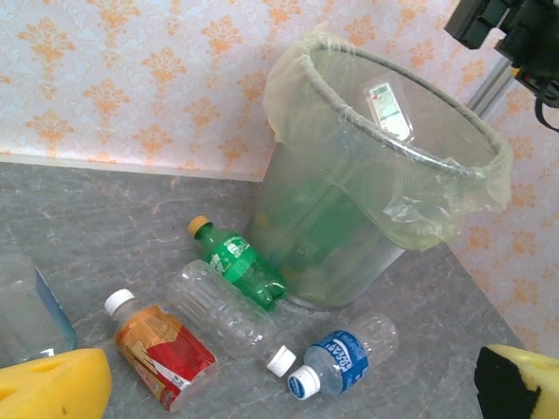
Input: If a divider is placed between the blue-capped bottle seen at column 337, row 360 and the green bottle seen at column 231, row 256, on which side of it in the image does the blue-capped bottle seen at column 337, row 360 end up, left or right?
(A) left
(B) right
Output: B
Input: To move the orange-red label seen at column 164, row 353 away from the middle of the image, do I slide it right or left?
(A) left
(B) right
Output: A
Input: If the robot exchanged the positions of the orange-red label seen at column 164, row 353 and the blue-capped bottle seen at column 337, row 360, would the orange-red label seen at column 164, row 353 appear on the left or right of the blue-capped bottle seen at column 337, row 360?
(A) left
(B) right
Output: B
